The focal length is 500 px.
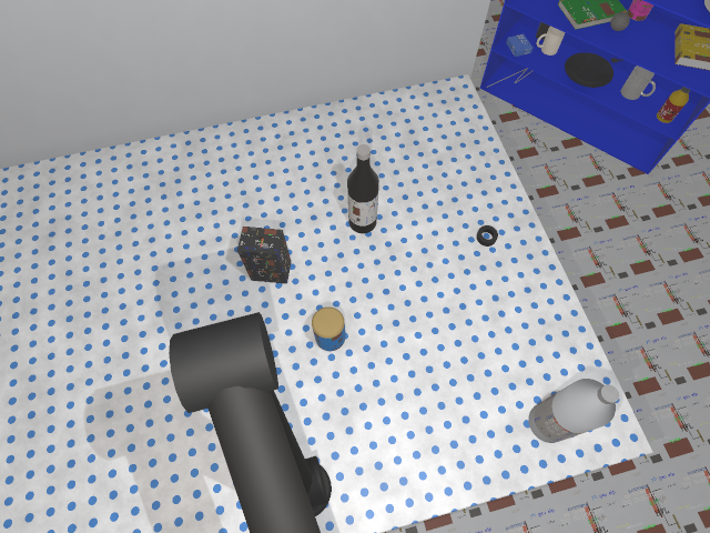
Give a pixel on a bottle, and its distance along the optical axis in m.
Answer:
(574, 411), 0.909 m

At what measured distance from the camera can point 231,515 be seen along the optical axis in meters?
1.05

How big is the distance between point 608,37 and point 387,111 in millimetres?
1027

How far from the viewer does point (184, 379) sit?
51.1 cm

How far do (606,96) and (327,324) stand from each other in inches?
66.07

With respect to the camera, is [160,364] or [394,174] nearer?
[160,364]

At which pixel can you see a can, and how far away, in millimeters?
(328, 329), 1116 millimeters

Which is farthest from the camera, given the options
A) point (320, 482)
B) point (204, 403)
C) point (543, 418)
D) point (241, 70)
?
point (241, 70)

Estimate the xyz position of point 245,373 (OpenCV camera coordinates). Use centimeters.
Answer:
(-11.3, 11.0, 51.9)

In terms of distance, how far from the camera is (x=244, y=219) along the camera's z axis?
1.37 metres

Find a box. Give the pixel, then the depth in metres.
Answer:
(264, 254), 1.146 metres

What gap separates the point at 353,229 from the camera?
1347 mm

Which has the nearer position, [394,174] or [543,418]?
[543,418]

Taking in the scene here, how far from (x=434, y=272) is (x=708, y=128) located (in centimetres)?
183.6

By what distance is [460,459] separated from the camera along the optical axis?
3.607 feet

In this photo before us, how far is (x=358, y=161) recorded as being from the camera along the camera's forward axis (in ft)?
3.65

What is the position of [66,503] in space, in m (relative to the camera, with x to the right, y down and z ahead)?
(-0.613, 0.503, 1.067)

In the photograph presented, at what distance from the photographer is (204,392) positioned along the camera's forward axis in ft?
1.70

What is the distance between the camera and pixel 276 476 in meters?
0.51

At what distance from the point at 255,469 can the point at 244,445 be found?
1.01 inches
